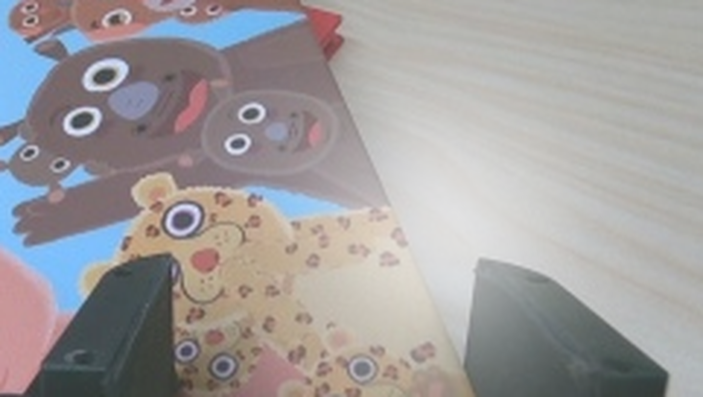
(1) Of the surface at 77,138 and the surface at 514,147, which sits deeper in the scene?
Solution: Comparing the surface at 77,138 with the surface at 514,147, the object at greater depth is the surface at 514,147.
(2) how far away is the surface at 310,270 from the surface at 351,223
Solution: Going straight from the surface at 351,223 to the surface at 310,270 covers 1.3 centimeters.
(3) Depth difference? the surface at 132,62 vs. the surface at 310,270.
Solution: The depth gap between the surface at 310,270 and the farther surface at 132,62 is 3.9 centimeters.
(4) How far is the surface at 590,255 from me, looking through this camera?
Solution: The distance between the camera and the surface at 590,255 comes out to 15.2 centimeters.
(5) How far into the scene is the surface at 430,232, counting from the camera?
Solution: The surface at 430,232 appears at a camera distance of 15.8 centimeters.
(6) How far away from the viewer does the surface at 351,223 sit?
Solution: The surface at 351,223 has a depth from the camera of 12.3 centimeters.
